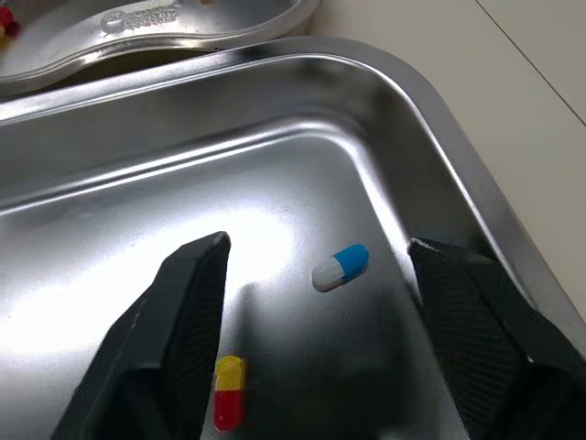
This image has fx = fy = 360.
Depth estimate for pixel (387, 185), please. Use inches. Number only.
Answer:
5.2
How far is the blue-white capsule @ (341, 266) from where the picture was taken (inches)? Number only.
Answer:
4.7
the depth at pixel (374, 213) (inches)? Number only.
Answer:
5.0
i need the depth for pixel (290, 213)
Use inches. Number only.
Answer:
5.1
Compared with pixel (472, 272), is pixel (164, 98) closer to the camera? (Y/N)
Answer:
N
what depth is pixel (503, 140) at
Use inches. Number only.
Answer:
5.7
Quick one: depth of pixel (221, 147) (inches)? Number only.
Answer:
5.5
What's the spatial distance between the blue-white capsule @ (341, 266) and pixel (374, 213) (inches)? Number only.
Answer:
0.9
